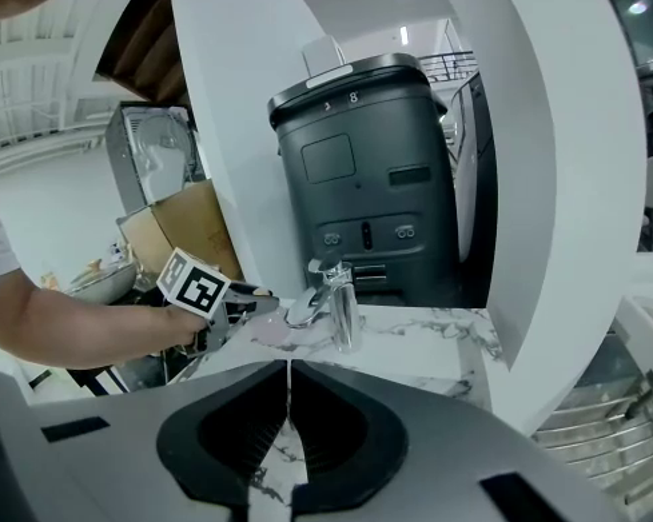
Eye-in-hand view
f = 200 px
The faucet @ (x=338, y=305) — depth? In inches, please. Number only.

11.5

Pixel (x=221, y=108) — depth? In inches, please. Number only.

22.6

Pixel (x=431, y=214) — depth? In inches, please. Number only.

22.1

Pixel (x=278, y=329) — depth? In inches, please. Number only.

15.9

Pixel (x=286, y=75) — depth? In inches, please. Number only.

38.6

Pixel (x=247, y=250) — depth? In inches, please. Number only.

29.1

